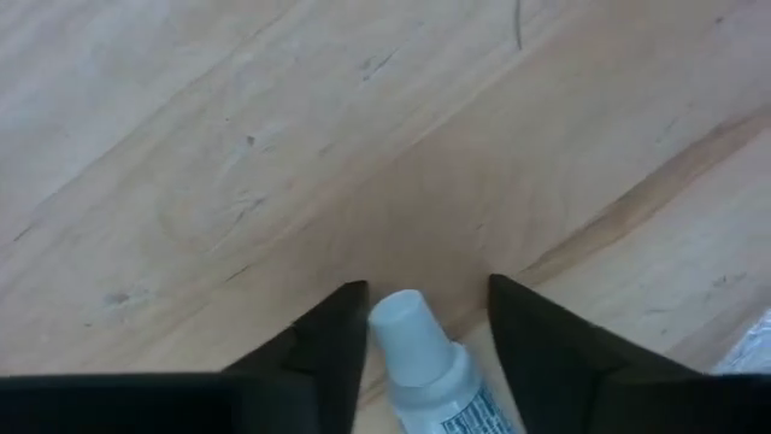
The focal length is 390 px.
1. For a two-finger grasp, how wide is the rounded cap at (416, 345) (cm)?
1.5
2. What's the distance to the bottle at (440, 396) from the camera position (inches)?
3.6
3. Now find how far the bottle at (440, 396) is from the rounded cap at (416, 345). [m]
0.013
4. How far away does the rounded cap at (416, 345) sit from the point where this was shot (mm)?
93
